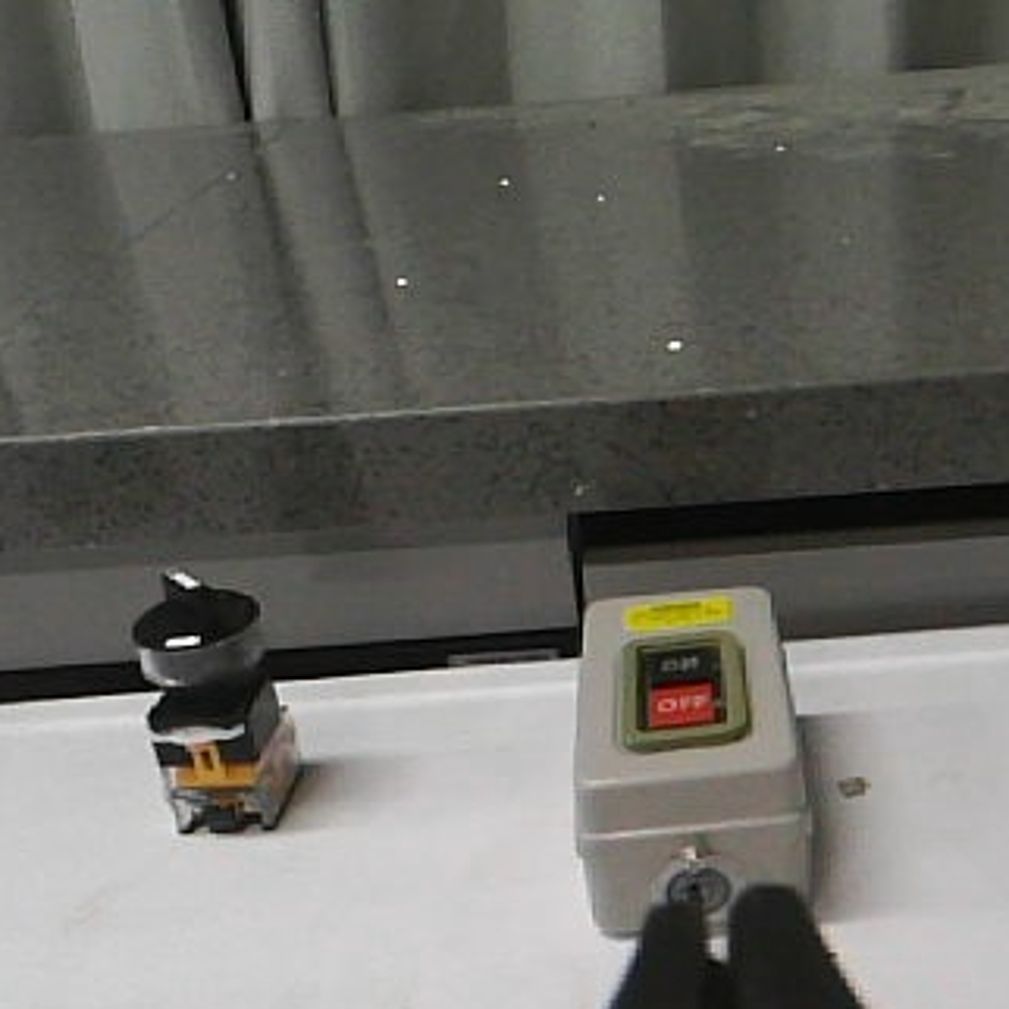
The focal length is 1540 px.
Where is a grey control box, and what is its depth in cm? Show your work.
Pixel: (690, 759)
Edges: (574, 771), (801, 750)
Span in pixels = √((801 − 574)² + (771 − 750)²) = 228 px
Real span ≈ 5.6 cm
Distance from the camera = focal length × real span / span in pixels = 1540 × 5.6 / 228 = 37.8 cm
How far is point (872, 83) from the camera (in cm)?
101.6
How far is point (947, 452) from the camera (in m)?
0.493
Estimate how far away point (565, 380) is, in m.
0.504
